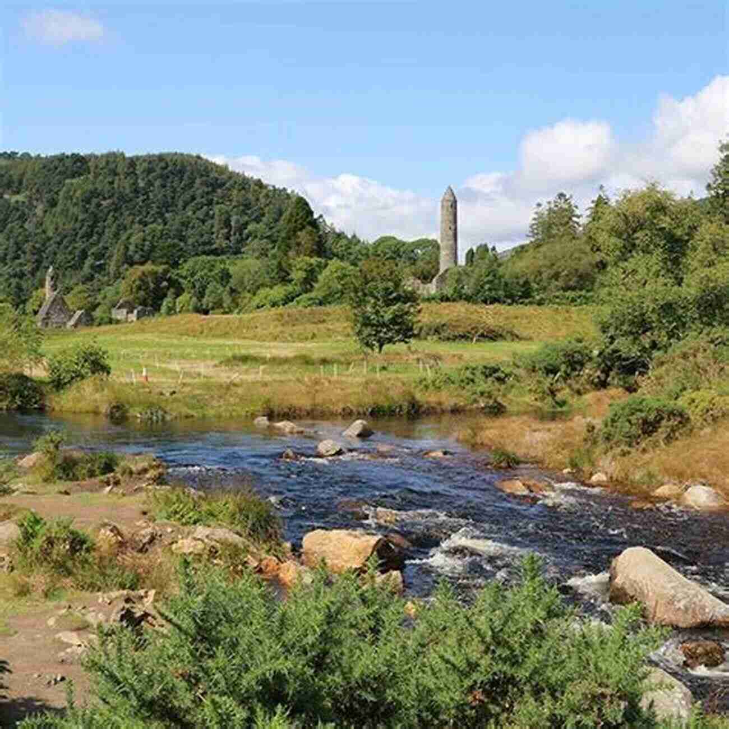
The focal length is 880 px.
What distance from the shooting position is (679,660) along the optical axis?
534 inches

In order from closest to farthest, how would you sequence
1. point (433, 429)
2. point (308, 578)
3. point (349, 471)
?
point (308, 578) → point (349, 471) → point (433, 429)

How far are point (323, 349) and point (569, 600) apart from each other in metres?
50.9

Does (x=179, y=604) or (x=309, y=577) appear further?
(x=309, y=577)

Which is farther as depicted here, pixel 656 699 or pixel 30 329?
pixel 30 329

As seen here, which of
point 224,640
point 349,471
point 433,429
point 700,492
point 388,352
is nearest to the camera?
point 224,640

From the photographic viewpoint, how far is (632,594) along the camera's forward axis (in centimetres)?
1619

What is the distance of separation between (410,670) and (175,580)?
26.6 feet

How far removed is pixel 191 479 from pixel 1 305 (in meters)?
28.0

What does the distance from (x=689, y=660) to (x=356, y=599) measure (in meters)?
7.81

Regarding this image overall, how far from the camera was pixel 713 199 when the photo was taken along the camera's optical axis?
7944cm

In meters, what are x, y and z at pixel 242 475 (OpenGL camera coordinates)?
(-3.82, -3.49, -27.45)

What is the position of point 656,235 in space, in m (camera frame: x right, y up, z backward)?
(20.56, 9.09, -61.62)

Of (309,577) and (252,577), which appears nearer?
(252,577)

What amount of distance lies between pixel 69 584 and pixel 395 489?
43.9ft

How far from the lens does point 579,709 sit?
6777mm

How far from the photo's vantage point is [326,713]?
6.41 m

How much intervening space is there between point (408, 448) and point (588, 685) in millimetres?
27562

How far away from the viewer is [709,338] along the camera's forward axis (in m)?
38.5

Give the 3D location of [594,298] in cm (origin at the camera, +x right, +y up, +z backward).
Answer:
(1906, 546, -7256)

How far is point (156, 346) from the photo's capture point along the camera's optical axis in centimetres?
7044

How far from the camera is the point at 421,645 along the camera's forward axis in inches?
306

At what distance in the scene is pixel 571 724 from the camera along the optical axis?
6.58m
